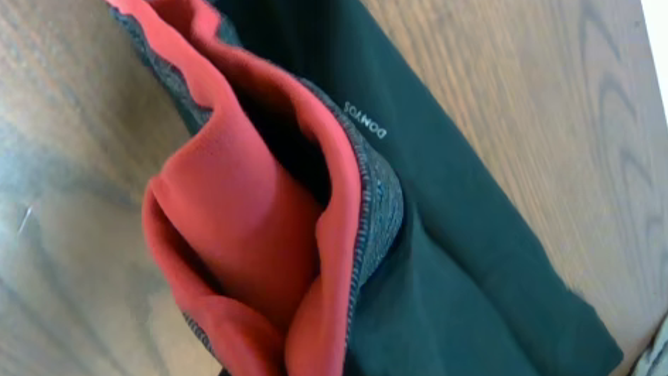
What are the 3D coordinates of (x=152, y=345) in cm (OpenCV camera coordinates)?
(-10.9, 9.5, 26.7)

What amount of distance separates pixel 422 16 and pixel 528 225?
24.6 centimetres

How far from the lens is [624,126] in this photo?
56.0 centimetres

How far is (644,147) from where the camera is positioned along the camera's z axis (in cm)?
59.7

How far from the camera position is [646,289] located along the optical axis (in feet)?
2.216

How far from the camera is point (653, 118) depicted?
23.54 inches

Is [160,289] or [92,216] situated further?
[160,289]

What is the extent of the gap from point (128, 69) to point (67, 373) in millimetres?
170

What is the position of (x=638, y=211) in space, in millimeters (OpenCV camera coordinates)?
(387, 30, 621)

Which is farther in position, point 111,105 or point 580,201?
point 580,201

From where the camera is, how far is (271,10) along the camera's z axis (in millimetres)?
276

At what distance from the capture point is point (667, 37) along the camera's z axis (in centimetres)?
54.4

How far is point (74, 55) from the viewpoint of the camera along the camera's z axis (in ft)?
0.712

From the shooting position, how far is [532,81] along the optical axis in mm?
442

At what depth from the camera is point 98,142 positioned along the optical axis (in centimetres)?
23.0

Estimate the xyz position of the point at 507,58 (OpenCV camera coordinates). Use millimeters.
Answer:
(150, -113, 414)

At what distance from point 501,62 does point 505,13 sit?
4.1cm

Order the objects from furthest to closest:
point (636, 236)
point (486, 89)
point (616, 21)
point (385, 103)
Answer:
1. point (636, 236)
2. point (616, 21)
3. point (486, 89)
4. point (385, 103)

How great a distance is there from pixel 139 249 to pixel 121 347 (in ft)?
0.193

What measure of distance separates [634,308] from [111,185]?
0.701 metres

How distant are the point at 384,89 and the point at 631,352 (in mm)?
609

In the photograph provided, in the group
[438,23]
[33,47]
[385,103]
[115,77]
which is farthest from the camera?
[438,23]

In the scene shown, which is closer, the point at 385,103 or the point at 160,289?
the point at 160,289
